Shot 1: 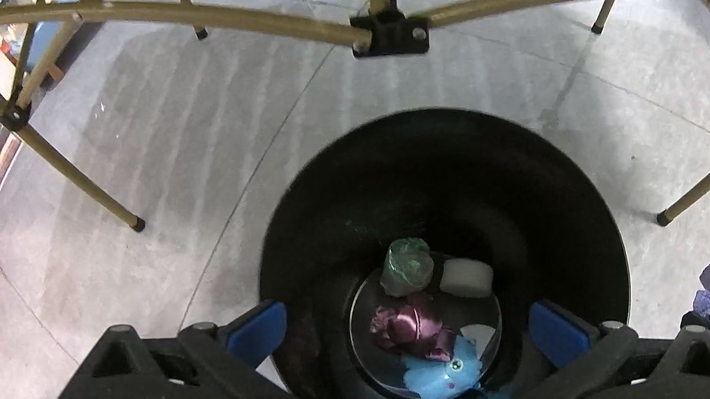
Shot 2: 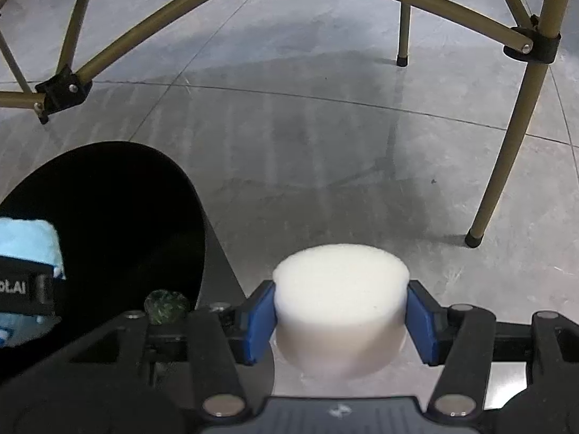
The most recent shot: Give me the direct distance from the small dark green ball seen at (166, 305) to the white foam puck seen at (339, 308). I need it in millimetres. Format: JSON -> {"value_mm": 365}
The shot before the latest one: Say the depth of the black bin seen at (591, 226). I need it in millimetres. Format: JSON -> {"value_mm": 233}
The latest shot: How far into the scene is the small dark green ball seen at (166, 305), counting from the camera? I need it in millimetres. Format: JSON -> {"value_mm": 412}
